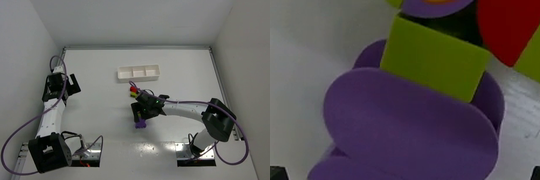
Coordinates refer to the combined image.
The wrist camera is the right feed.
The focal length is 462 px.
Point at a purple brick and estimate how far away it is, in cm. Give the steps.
Pixel: (402, 142)
Endpoints: (324, 99), (493, 167)
Size in the image = sqrt((493 - 324)^2 + (167 - 99)^2) = 182 px
True size: about 6.2 cm
Depth = focal length * true size / size in the image = 462 * 6.2 / 182 = 15.7 cm
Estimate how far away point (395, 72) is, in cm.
14.8
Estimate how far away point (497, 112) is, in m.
0.169
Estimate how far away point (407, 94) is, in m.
0.150
